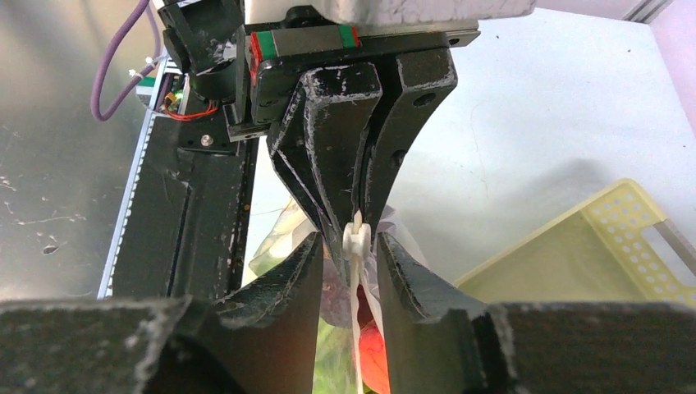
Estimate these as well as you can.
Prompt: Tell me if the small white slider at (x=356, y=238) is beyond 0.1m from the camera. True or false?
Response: true

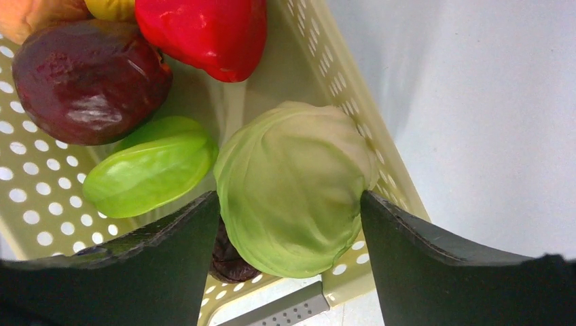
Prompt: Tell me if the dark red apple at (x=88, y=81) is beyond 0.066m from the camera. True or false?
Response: true

